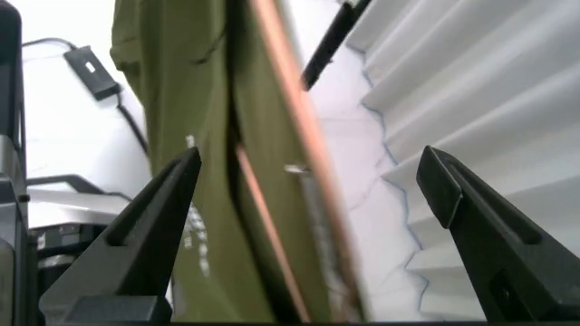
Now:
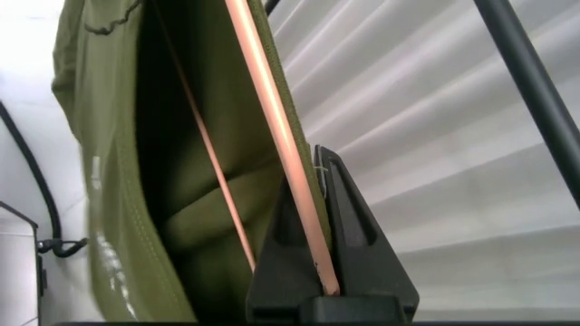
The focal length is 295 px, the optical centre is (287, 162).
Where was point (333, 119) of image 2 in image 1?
[432, 107]
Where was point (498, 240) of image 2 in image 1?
out of view
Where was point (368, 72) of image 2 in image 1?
[474, 50]
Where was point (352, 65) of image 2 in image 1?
[452, 44]
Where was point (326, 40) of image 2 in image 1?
[419, 19]
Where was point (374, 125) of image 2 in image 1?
[484, 111]
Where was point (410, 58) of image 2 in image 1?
[535, 26]
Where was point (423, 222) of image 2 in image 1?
[558, 225]
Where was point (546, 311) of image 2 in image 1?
out of view
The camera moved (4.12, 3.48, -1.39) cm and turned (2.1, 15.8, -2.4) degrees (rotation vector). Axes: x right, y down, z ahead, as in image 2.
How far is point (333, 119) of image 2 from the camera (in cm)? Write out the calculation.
In image 1: (432, 107)
Lens distortion: small
Without the rotation = (432, 107) rotated by (-2.1, -15.8, 2.4) degrees = (342, 126)
Parallax in x = 342 - 333 = 9 px, too small to triangulate
Depth by eye ~ 135.6 cm
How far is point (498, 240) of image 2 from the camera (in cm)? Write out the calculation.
In image 1: out of view, so can't triangulate
Depth by eye ~ 82.3 cm
